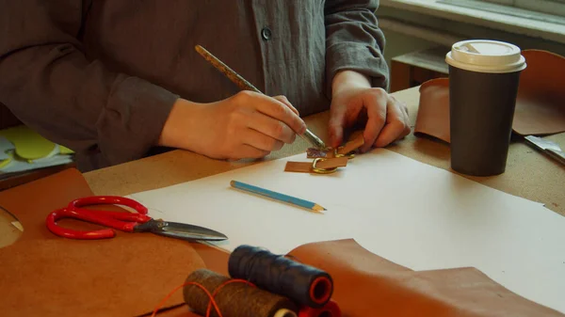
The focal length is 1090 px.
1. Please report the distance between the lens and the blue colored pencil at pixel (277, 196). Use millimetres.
1251 millimetres
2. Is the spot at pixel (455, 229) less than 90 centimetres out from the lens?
no
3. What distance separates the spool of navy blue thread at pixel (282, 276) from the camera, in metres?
0.957 metres
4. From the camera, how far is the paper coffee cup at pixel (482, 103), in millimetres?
1269 millimetres
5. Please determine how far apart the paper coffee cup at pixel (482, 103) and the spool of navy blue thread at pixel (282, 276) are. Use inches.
16.7 inches
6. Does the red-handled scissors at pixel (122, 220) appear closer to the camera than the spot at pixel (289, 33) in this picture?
yes
